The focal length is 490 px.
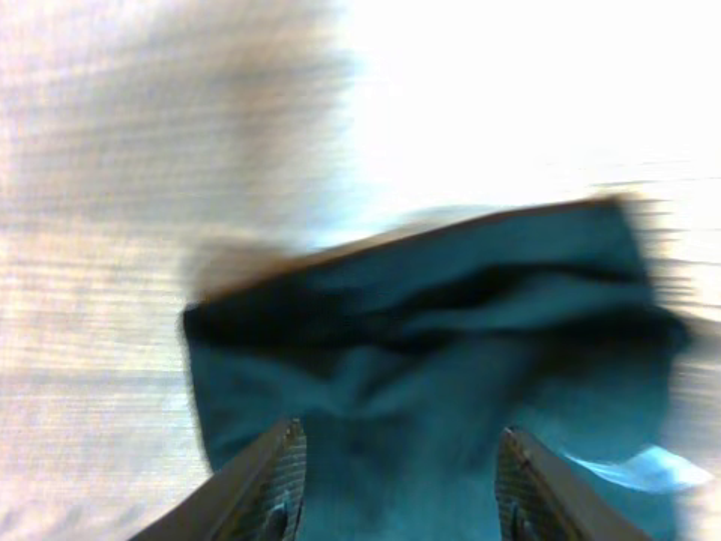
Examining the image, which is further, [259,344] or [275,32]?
[259,344]

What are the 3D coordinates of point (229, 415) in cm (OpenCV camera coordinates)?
(-6.5, 7.2, 24.8)

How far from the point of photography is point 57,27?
178 mm

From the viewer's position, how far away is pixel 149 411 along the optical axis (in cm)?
25.0

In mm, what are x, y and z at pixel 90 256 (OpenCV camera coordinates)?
(-112, -6, 214)

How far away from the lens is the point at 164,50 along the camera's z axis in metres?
0.181

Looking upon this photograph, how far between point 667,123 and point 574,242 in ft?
0.204

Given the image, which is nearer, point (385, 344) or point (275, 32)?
point (275, 32)

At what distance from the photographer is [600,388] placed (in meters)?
0.248

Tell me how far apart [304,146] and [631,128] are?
136 mm

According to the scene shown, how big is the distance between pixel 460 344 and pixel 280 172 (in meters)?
0.119

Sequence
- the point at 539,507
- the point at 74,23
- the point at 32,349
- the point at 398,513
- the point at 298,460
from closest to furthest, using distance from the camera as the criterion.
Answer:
the point at 539,507 < the point at 298,460 < the point at 74,23 < the point at 32,349 < the point at 398,513

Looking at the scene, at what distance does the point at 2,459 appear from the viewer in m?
0.260

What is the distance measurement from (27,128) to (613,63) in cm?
22.5

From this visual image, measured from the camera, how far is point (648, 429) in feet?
0.858

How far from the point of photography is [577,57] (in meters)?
0.183

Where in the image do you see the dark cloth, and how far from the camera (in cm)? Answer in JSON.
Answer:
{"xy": [433, 353], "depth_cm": 24.1}

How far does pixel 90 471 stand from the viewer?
0.873 feet
